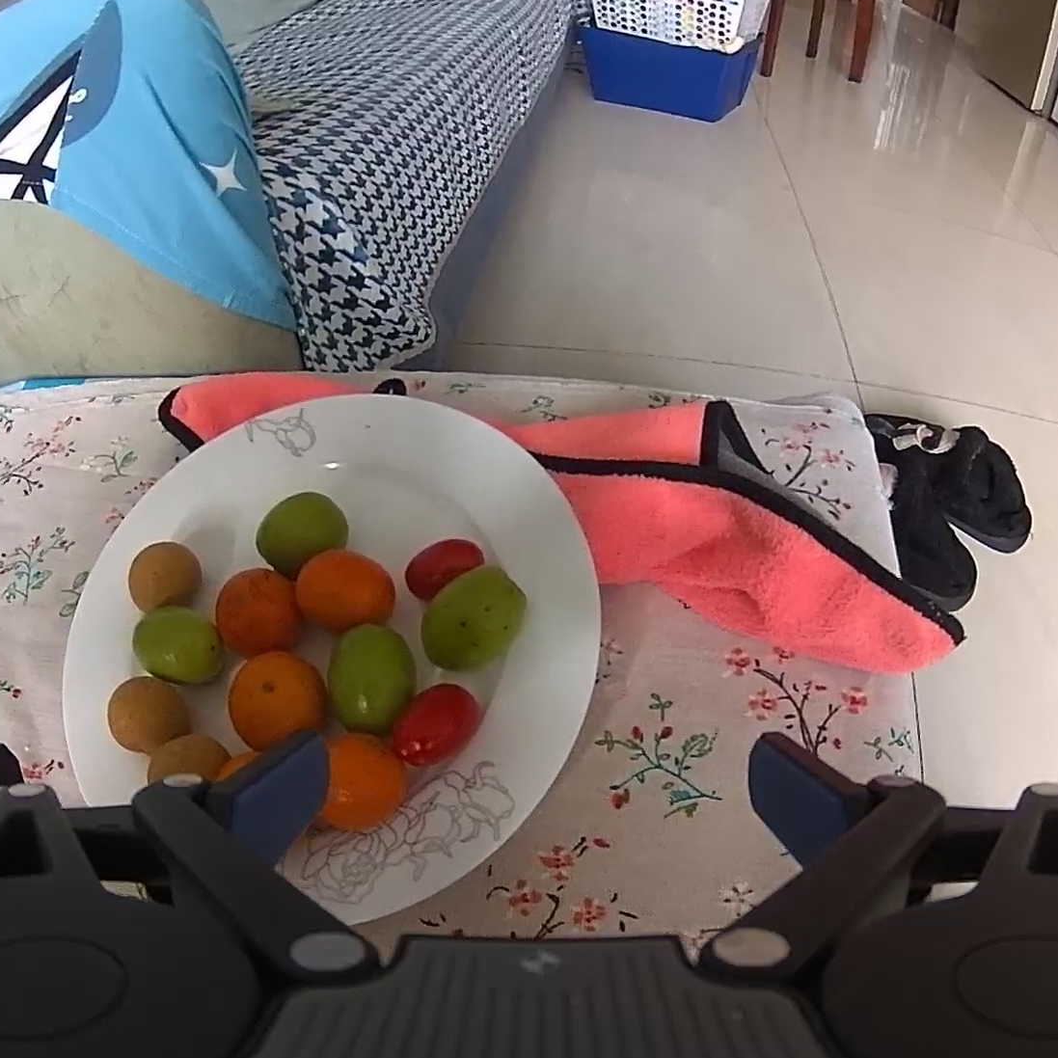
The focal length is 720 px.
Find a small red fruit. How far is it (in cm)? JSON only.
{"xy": [443, 717], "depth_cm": 20.8}
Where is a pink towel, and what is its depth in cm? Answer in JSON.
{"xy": [673, 500], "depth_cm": 23.5}
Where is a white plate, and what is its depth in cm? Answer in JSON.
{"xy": [416, 474], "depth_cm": 27.1}
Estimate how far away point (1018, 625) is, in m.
0.62
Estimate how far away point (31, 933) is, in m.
0.05
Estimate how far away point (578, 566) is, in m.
0.24
